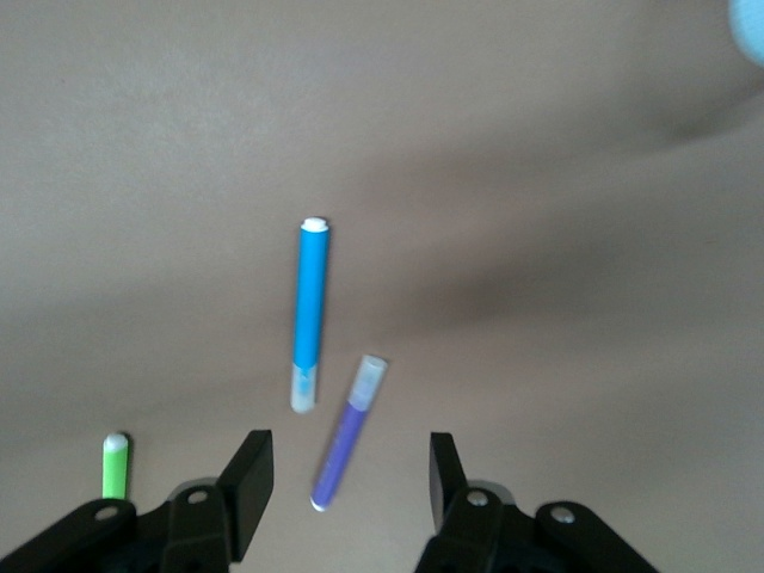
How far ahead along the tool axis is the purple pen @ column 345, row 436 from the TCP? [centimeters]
15.6
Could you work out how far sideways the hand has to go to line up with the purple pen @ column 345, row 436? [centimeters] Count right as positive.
-1.6
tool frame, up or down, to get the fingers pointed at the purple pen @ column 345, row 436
down
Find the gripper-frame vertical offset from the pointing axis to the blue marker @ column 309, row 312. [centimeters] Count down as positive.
-2.9
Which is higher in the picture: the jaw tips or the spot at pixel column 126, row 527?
the jaw tips
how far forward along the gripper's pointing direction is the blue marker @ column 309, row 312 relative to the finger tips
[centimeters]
13.5
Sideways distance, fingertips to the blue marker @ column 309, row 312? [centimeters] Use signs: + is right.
-3.6
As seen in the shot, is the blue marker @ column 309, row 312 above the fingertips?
yes
